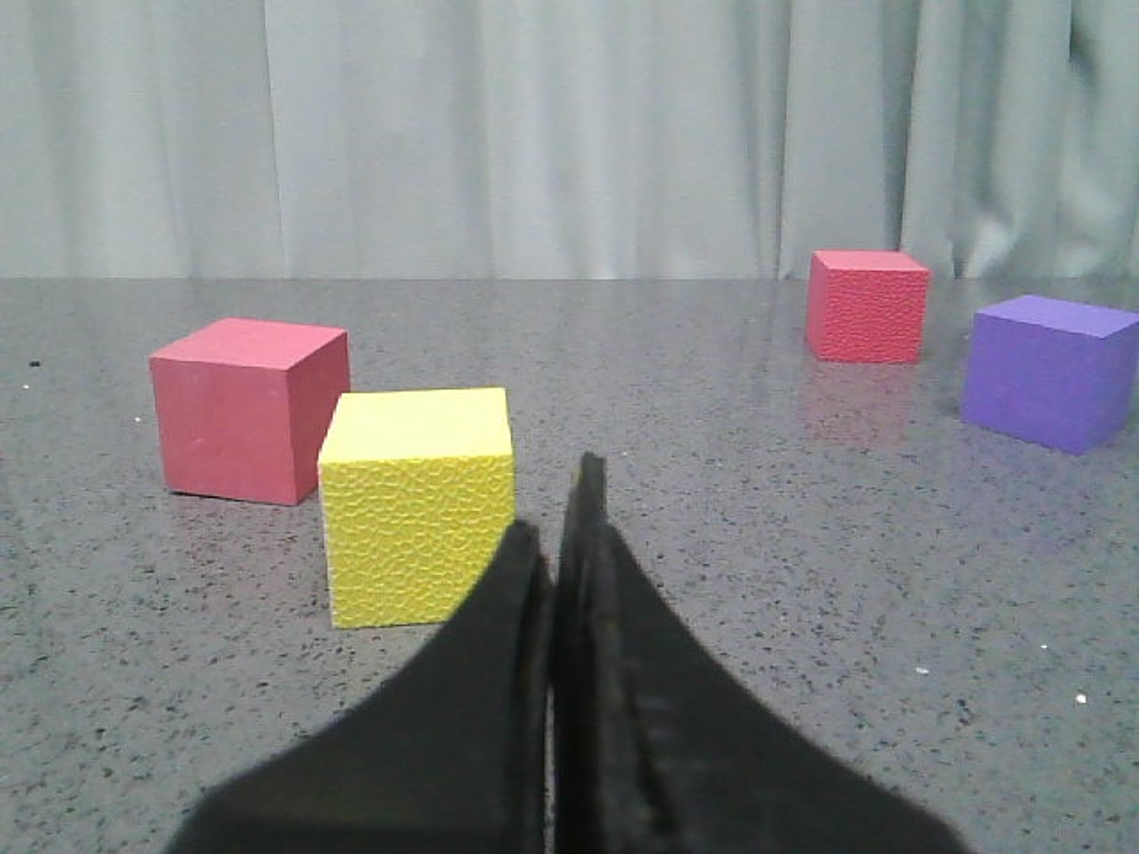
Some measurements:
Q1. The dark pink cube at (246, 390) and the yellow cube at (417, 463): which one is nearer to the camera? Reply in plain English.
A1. The yellow cube is in front.

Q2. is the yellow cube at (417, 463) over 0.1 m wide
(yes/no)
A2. no

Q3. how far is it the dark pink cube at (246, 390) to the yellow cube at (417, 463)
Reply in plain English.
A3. Close to 0.120 m.

